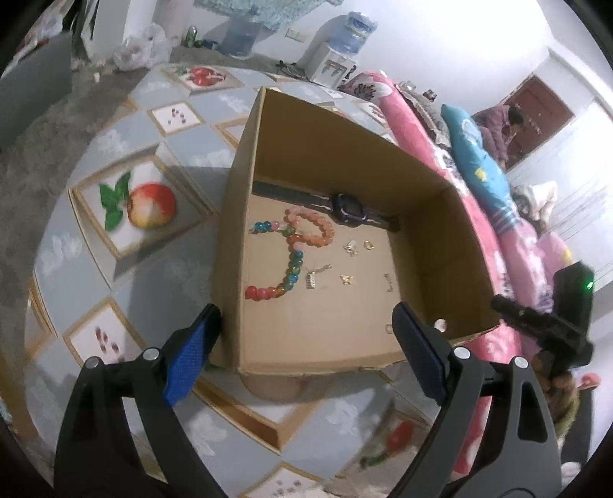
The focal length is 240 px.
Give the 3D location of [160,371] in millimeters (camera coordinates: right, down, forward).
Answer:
(-52, 45, 62)

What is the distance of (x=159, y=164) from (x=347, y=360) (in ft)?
0.957

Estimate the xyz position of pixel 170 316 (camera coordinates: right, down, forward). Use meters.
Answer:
(-0.114, 0.060, 0.163)

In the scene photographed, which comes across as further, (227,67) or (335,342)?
(227,67)

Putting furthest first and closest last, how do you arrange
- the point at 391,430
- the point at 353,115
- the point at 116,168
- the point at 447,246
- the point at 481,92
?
the point at 481,92 > the point at 353,115 > the point at 447,246 > the point at 391,430 > the point at 116,168

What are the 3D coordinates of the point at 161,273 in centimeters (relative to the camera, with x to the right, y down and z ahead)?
(-12.7, 2.5, 17.3)

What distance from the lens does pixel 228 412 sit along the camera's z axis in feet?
0.489

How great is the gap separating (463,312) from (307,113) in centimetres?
30.7

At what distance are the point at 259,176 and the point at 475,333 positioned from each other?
1.122 ft

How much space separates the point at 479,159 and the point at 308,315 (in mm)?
810

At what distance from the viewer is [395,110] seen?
0.614m

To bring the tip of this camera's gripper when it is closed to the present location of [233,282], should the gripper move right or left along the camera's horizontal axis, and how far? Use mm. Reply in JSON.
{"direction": "left", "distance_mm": 37}

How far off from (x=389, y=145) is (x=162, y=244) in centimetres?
26.3

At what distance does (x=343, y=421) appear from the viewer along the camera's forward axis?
0.614ft

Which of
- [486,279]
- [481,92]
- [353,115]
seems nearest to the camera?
[486,279]

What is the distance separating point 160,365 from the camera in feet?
0.206

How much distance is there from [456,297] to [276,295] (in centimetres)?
24.0

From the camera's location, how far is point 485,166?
2.073ft

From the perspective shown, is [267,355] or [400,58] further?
[400,58]

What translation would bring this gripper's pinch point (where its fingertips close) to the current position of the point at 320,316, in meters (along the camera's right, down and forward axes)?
(0.013, 0.038, 0.097)

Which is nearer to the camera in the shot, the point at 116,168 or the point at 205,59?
the point at 116,168

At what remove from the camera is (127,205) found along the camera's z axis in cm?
17.7

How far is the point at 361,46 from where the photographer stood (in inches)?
53.64

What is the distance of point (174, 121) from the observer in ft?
0.799

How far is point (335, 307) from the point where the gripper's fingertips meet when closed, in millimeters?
118

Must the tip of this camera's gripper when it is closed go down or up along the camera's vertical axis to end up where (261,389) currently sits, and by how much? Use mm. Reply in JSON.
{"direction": "down", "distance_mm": 91}

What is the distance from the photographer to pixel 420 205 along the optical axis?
0.340m
